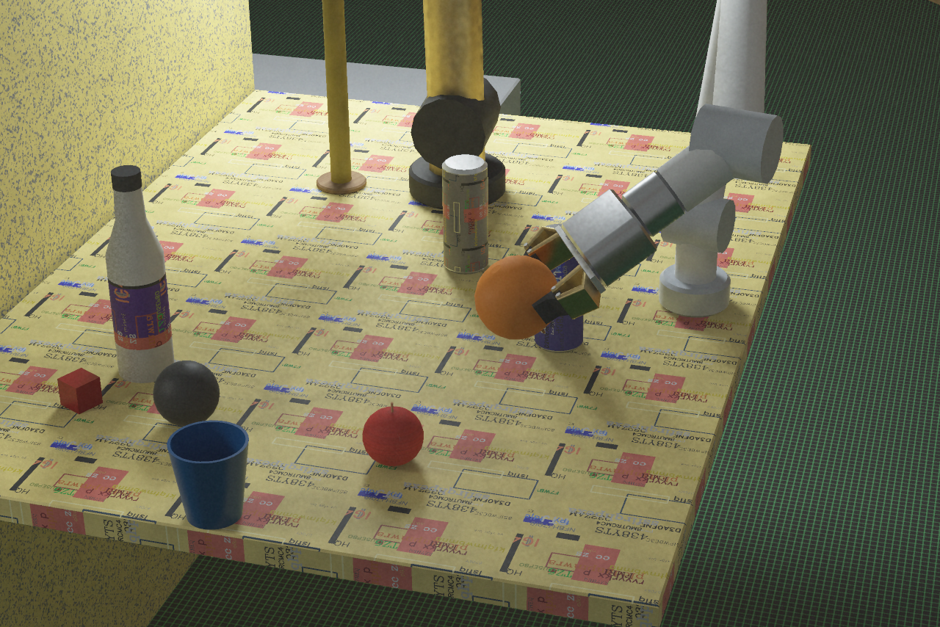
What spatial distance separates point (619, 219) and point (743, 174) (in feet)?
0.38

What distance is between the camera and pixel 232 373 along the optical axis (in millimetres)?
1932

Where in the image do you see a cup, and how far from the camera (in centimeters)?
(210, 471), 163.3 centimeters

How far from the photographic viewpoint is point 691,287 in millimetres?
2023

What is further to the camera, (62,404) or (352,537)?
(62,404)

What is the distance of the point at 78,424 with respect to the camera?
6.041 feet

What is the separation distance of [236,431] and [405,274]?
0.50m

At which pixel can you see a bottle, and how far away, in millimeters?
(137, 284), 1861 millimeters

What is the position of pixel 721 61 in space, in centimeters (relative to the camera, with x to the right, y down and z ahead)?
(23.8, -23.9, 171.2)

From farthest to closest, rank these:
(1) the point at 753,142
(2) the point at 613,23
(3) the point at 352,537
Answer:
(2) the point at 613,23, (3) the point at 352,537, (1) the point at 753,142

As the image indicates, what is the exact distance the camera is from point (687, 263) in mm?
2020

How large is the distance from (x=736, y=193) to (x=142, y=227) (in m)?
0.84

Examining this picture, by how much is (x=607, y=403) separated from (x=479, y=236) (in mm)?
333

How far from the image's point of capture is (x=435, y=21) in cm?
221.1

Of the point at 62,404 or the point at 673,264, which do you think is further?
the point at 673,264

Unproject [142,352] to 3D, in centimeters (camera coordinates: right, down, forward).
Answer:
(-34.3, 4.0, 189.8)

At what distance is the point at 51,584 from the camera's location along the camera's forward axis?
7.419 ft

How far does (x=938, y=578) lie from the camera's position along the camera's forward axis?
2.64m

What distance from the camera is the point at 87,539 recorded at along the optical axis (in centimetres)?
234.3
